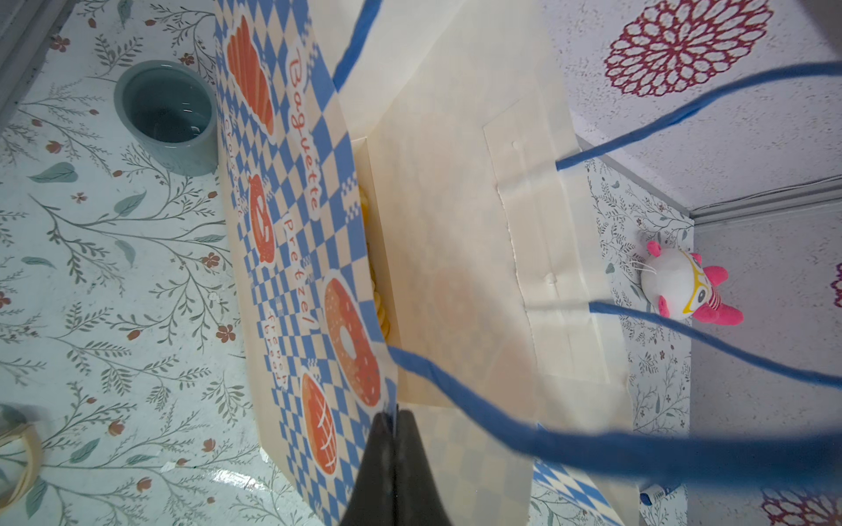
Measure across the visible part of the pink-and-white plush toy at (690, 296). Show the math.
True size ≈ 10.3 cm
Edges: (684, 318), (701, 261)
Size in pixels = sqrt((701 - 684)^2 + (318 - 261)^2) = 59 px
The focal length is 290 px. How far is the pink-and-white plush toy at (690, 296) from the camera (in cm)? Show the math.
Distance = focal length * true size / size in pixels = 290 * 10.3 / 59 = 50.6 cm
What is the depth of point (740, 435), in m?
0.584
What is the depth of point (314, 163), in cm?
9.7
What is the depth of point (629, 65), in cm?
46.3
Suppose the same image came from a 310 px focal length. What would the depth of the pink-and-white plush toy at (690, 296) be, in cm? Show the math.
Distance = focal length * true size / size in pixels = 310 * 10.3 / 59 = 54.1 cm
